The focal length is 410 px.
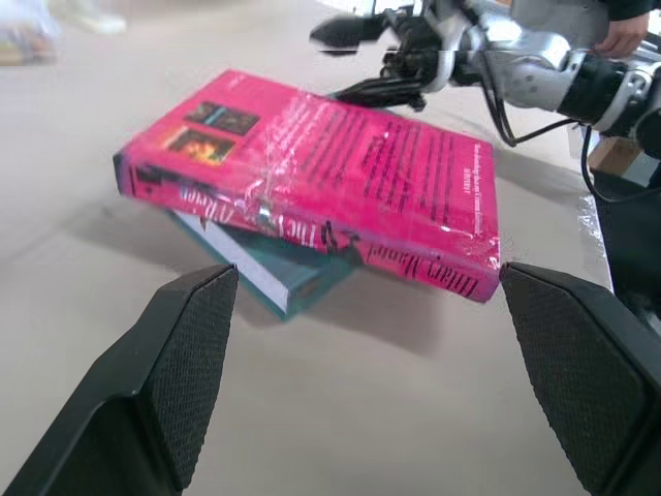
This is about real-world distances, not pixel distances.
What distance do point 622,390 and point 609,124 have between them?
40.5 centimetres

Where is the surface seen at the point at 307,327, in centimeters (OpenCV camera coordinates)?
(-1.4, 4.6, 24.6)

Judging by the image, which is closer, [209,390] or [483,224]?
[209,390]

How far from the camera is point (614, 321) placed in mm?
67

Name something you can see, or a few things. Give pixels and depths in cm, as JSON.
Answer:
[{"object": "teal-green book", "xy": [279, 275], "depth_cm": 23.7}]

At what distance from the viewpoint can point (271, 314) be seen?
0.247m

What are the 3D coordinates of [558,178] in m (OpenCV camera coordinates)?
(0.254, -0.080, 0.449)

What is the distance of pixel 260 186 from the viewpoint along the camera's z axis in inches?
9.43

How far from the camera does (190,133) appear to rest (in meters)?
0.262

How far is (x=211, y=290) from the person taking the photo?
8.5cm

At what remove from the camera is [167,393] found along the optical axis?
0.208 ft

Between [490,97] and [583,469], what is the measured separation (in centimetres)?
39.0

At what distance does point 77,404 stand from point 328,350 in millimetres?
187

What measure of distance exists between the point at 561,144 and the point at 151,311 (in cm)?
56.4

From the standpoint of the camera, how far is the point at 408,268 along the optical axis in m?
0.231

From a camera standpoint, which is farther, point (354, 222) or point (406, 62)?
point (406, 62)

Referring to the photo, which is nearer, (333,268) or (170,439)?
(170,439)

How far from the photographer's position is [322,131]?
299mm
